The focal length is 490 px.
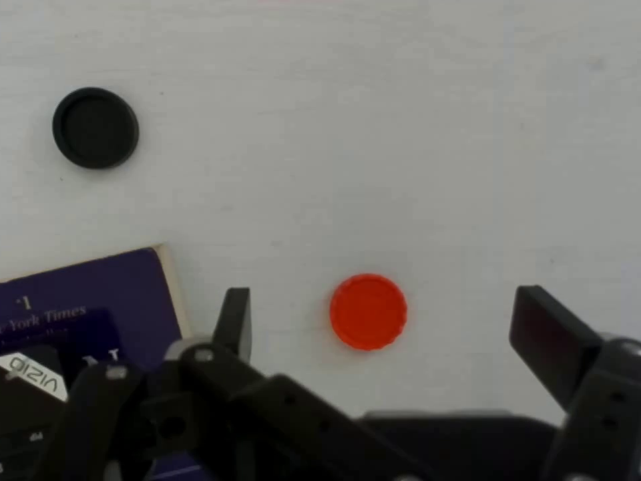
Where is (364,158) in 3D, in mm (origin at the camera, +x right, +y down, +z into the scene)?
(18, -33, 202)

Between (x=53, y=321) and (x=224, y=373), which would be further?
(x=53, y=321)

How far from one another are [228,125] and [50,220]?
0.082 meters

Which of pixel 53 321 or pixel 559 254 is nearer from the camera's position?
pixel 53 321

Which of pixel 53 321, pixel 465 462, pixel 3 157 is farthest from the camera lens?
pixel 3 157

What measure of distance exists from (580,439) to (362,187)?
13.5 centimetres

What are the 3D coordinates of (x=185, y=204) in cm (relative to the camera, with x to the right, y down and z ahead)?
(-5.5, -1.5, 19.8)

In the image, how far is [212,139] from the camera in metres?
0.197

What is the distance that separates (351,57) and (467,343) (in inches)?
5.04

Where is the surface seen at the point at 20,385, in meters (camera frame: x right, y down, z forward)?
(-0.092, 0.045, 0.145)

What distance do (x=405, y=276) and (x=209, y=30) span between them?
0.419 ft

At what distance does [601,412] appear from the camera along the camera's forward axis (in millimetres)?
91

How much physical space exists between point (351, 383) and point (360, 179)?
0.086 m

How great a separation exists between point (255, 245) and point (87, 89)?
0.089m

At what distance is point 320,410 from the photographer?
3.48 inches

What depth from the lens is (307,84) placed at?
198 millimetres

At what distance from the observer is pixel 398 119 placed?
20.1 centimetres

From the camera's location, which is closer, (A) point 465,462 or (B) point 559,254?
(A) point 465,462

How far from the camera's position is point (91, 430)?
0.087 meters

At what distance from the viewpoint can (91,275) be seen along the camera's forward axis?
0.552 ft

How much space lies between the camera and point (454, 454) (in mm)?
87

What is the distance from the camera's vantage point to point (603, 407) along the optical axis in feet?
0.303

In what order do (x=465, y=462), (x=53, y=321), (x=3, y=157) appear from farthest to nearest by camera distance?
(x=3, y=157), (x=53, y=321), (x=465, y=462)
